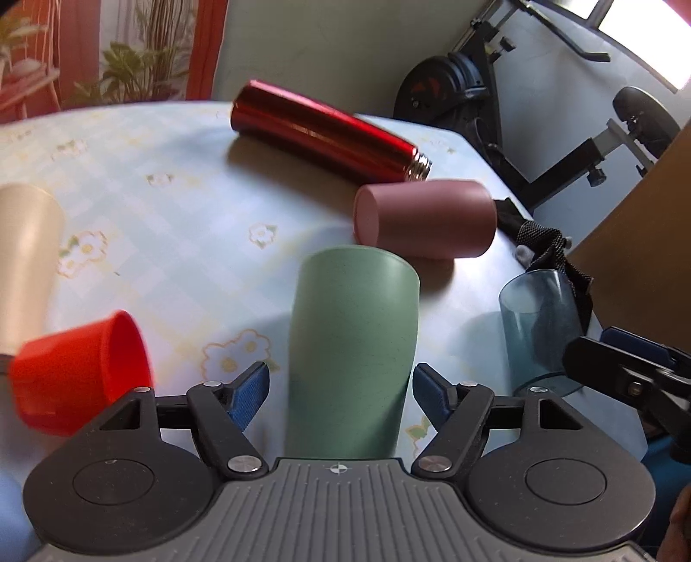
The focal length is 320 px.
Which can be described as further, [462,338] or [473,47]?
[473,47]

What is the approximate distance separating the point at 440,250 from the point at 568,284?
4.63 inches

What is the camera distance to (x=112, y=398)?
0.315 feet

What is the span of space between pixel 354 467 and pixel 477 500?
0.026m

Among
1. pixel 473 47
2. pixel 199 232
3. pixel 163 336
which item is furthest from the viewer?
pixel 473 47

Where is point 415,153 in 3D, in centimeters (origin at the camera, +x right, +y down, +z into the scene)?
(6.8, -12.7, 26.8)

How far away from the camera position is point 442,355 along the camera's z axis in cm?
22.6

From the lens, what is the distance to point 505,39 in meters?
0.666

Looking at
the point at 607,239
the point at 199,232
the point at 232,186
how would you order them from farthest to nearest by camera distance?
the point at 607,239 → the point at 232,186 → the point at 199,232

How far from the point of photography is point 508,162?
2.591 ft

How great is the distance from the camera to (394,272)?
136 mm

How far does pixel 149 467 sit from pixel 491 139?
1.069 meters

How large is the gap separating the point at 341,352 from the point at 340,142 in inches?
8.54

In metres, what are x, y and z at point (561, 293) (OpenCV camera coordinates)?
(0.177, 0.001, 0.215)

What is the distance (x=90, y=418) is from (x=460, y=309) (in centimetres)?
26.1

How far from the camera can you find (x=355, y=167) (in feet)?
0.912

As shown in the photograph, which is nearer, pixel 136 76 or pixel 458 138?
pixel 458 138

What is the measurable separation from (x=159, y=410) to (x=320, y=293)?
7.7cm

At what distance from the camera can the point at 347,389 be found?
120 mm

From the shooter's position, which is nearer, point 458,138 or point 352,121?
point 352,121

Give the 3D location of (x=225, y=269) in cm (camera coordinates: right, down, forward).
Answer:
(-7.9, -1.6, 21.2)

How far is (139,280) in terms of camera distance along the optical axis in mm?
186

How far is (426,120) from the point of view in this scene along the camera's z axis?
1028 millimetres
